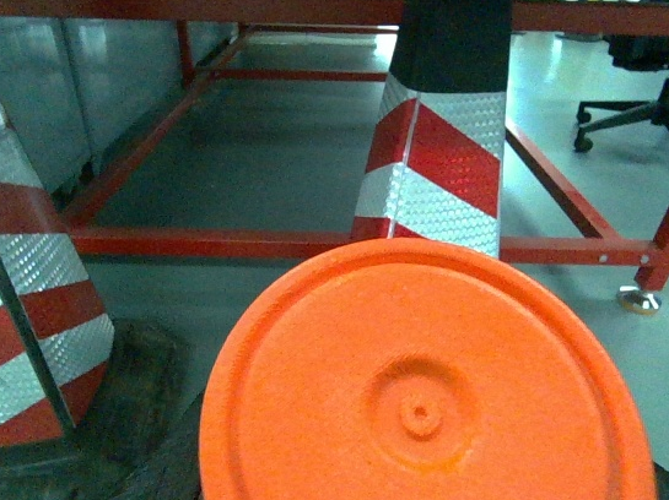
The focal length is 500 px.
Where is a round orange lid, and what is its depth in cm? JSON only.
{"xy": [404, 384], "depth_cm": 6.3}
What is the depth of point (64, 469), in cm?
61.4
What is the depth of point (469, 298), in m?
0.065
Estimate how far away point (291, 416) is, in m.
0.061
